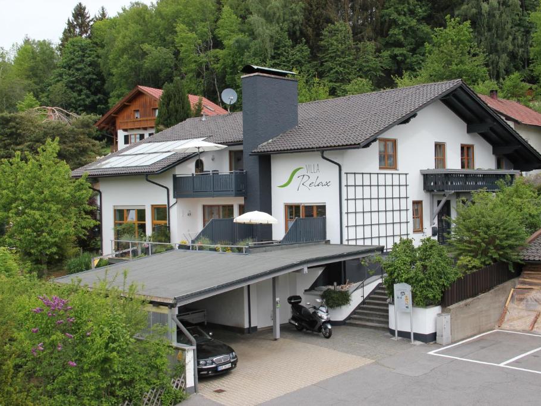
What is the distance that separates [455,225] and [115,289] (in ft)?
37.7

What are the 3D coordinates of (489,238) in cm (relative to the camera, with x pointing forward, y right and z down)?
(1884, 668, 107)

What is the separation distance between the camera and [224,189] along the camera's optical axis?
2349cm

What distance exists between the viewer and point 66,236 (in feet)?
84.8

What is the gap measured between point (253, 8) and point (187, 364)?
150 feet

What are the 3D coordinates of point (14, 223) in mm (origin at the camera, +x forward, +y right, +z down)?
(24846, -10178, 803)

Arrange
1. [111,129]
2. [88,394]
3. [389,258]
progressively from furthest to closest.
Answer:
[111,129]
[389,258]
[88,394]

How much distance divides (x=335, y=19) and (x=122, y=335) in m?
47.8

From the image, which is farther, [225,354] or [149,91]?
[149,91]

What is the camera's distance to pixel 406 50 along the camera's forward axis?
5493 cm

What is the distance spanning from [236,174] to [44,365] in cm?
1198

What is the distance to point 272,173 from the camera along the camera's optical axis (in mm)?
23330

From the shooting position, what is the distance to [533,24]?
54.2m

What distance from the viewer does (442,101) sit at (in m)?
24.9

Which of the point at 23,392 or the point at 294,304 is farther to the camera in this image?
the point at 294,304

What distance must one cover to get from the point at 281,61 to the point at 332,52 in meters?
4.44

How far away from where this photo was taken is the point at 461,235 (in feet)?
63.5

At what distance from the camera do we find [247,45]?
182ft

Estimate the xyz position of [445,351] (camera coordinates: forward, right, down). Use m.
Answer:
(16.19, 4.59, 3.89)

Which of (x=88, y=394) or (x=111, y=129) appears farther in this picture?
(x=111, y=129)

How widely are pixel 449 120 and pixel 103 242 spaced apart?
643 inches

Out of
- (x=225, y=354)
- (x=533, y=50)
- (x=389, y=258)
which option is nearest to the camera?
(x=225, y=354)

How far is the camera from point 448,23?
4896 cm
